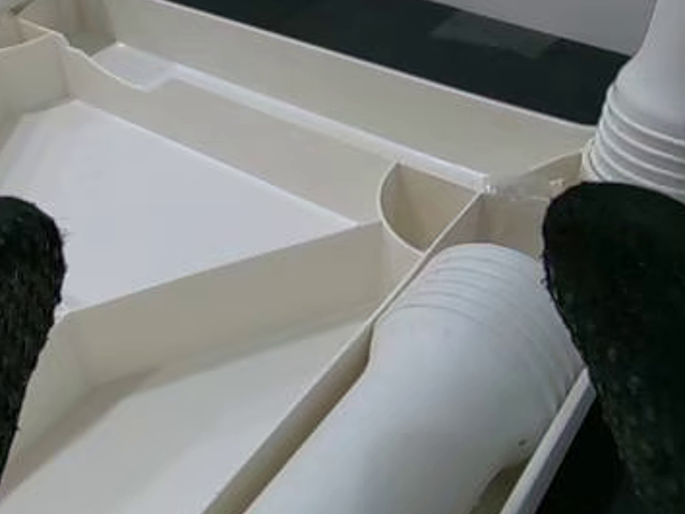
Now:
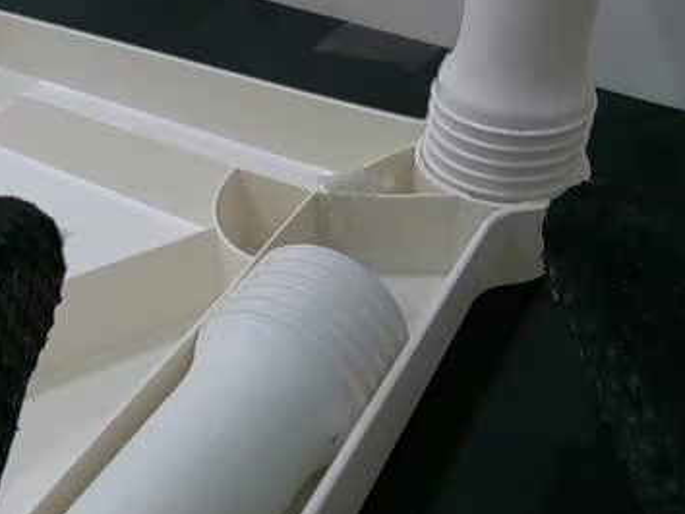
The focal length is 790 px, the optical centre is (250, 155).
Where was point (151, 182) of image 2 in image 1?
[302, 171]
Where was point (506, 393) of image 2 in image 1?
hidden
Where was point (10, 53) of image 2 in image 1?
[148, 35]
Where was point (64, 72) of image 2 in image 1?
[201, 58]
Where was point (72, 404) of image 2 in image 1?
[241, 381]
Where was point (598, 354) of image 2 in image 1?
on the gripper
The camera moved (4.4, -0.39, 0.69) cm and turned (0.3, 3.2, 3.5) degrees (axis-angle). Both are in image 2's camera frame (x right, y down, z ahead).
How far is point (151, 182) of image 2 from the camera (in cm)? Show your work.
In image 1: (302, 171)
Lens distortion: small
With the camera's turn undone = (302, 171) rotated by (-0.3, -3.2, -3.5) degrees = (259, 173)
Shift in x = 259 − 151 = 108 px
Pixels from centre = 259 − 250 = 9 px
Depth = (focal length × move right − pixels from centre × move ahead) / shift = (790 × 4.4 − 9 × 0.69) / 108 = (3476 − 6.21) / 108 = 3469.79 / 108 = 32.1 cm
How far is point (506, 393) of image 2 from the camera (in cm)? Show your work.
In image 1: hidden, so can't triangulate
Estimated depth ≈ 24.1 cm
